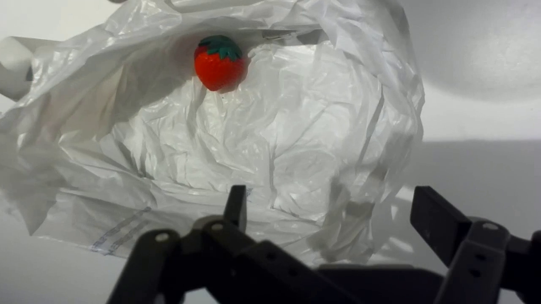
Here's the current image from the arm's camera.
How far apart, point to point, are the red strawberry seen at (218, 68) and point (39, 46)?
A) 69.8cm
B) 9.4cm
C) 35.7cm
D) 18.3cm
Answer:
D)
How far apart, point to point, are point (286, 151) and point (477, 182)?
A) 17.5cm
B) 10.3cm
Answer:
A)
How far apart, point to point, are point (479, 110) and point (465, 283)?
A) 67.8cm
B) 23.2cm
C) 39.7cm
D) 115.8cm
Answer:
B)
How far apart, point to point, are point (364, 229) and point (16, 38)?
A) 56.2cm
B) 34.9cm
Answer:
B)
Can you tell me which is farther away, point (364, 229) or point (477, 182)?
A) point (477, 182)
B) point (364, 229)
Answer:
A)
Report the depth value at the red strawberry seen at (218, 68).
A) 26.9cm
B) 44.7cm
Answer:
A)
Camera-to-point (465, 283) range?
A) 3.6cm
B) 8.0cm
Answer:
B)
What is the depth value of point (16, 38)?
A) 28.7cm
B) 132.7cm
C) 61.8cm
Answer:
A)
